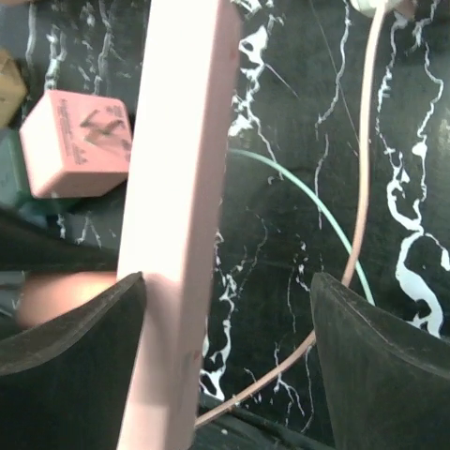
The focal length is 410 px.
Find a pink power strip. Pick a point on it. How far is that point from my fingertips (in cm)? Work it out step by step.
Where the fingertips would meet: at (228, 281), depth ≈ 14.9 cm
Pink power strip: at (189, 74), depth ≈ 14.7 cm
Ahead = object depth − fingertip depth = 14.7 − 14.9 = -0.2 cm
Right of the fingertips ≈ -1.4 cm
Down from the fingertips ≈ -7.5 cm
Straight-line distance = √(ahead² + right² + down²) = √((-0.2)² + (-1.4)² + (-7.5)²) = 7.6 cm
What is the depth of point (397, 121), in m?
0.212
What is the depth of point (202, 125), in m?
0.147
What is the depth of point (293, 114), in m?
0.245
